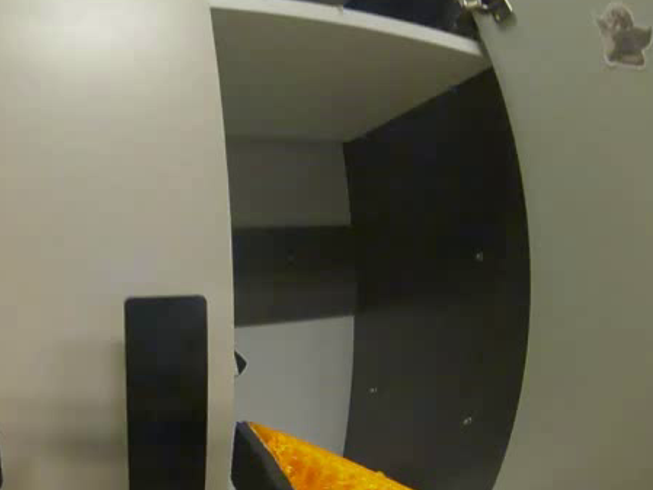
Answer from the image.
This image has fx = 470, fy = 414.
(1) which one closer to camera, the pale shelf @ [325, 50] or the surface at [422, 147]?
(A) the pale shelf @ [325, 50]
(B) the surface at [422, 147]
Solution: A
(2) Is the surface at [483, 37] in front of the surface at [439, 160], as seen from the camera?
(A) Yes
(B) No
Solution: A
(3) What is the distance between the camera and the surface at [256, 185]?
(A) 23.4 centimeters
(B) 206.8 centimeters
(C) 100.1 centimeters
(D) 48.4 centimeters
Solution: D
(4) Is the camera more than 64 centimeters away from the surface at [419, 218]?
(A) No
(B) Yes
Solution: A
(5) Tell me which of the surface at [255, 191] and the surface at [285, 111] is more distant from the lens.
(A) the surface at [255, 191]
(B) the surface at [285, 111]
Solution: A
